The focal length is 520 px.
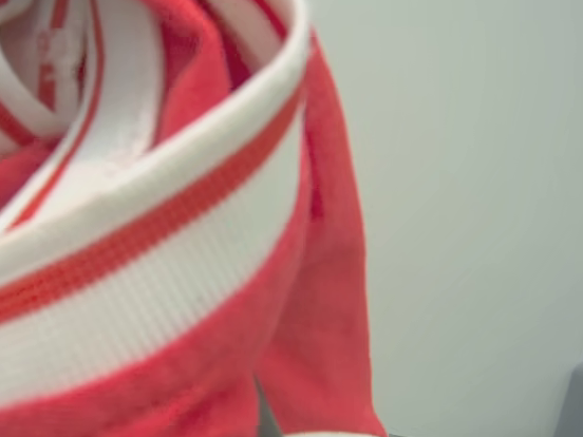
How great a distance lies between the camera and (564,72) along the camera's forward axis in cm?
59.1

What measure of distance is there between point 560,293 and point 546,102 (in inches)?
8.44

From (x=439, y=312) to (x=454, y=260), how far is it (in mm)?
71

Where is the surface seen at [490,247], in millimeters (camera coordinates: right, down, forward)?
(221, 36, 652)

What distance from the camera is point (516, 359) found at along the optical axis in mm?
686

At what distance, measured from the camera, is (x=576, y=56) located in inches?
23.06

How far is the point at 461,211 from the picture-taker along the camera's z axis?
64.5cm

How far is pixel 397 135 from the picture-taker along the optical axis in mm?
630

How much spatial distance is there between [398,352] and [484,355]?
9.8cm

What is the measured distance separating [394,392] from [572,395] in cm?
19.9

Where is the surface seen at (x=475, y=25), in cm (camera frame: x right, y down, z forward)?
(18.0, -19.2, 58.9)

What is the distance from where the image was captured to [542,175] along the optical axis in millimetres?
622

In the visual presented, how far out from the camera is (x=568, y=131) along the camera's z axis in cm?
60.6

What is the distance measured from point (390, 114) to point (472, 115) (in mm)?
82

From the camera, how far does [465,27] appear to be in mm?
590

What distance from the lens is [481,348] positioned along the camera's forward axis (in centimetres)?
68.9

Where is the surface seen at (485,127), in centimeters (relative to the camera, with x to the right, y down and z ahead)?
(19.9, -9.4, 61.5)
